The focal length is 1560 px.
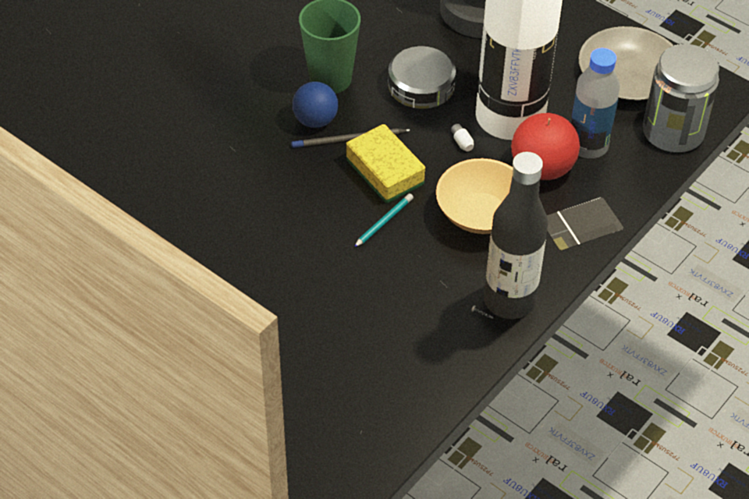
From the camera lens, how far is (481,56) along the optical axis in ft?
6.200

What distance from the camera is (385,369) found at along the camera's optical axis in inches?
68.00

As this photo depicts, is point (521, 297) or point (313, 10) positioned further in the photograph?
point (313, 10)

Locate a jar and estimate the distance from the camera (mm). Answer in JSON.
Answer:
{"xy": [681, 98], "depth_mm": 1858}

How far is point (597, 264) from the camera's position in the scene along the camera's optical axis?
1.824 m

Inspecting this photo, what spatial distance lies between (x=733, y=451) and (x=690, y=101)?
3.090 ft

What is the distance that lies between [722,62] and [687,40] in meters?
0.090

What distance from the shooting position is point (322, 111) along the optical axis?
1.917m

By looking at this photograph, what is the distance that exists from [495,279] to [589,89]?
279 millimetres

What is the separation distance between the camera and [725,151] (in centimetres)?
304.6

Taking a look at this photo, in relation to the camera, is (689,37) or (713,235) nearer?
(713,235)

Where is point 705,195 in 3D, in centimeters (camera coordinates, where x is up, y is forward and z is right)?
(10.3, 297.4, 63.1)

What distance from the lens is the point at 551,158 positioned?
185.3 cm

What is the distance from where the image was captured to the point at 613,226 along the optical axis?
1.860m

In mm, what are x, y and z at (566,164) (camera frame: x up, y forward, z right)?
(102, 1865, 230)

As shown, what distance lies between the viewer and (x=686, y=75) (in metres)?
1.853

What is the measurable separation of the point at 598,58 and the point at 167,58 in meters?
0.570

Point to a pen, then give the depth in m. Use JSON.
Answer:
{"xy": [384, 220], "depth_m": 1.853}

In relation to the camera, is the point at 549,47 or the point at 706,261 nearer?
the point at 549,47
